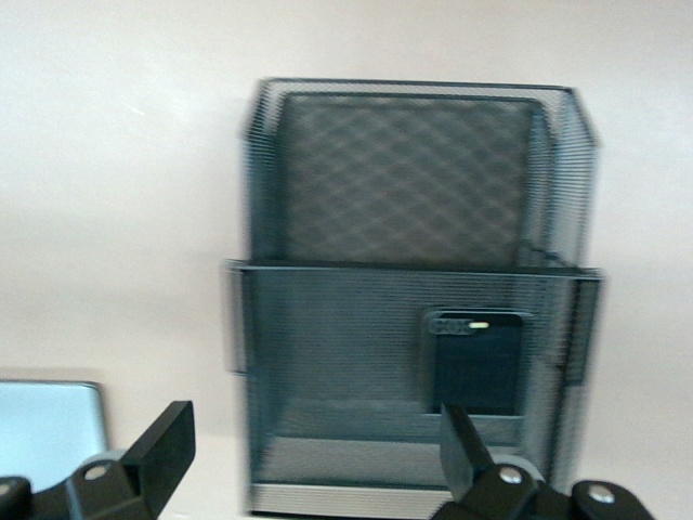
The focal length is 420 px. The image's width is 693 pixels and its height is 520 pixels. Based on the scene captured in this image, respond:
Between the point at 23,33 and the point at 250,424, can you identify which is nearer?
the point at 250,424

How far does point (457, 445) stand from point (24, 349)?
1.733 ft

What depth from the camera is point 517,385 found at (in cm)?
29.9

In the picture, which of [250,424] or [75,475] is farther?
[250,424]

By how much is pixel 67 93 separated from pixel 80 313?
228 millimetres

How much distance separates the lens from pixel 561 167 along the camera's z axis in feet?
1.112

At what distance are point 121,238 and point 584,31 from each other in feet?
1.616

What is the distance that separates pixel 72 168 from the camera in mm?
422

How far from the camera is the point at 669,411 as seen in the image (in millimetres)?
455

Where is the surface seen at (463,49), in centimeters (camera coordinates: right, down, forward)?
(10.6, -19.7, 38.5)

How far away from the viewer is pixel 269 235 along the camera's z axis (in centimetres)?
37.4

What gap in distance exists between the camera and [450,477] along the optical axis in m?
0.133

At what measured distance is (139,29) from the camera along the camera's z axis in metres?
0.392

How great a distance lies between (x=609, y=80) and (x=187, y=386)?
532 millimetres

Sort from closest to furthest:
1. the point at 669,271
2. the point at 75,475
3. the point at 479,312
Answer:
the point at 75,475
the point at 479,312
the point at 669,271

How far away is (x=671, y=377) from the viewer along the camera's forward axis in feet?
1.466

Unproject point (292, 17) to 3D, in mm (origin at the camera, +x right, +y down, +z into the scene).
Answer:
(-52, -226, 385)

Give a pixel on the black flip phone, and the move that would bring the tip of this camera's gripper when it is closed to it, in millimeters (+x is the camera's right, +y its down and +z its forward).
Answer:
[476, 363], offset (102, 13, 134)
